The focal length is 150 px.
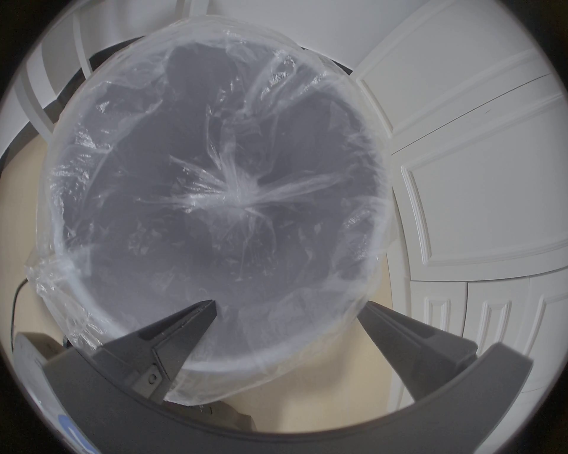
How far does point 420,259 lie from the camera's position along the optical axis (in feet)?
1.180

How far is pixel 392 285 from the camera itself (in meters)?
0.469

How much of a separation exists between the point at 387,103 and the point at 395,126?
91 millimetres

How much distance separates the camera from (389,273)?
1.578ft

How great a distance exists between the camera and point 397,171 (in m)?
0.389

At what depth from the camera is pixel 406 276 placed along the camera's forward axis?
0.416 m

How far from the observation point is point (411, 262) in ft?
1.271

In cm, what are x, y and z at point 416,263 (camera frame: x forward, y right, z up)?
(37.3, 40.5, -10.6)

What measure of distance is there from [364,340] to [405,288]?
221 millimetres

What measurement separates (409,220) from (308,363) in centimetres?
49.1

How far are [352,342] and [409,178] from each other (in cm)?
51.9

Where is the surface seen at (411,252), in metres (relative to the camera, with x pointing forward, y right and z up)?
(0.386, 0.395, -0.072)

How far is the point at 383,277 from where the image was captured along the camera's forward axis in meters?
0.466

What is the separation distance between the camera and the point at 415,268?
0.375 m

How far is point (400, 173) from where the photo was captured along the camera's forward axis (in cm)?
38.3

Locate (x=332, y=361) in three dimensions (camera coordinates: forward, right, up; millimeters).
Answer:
(337, 137, -375)
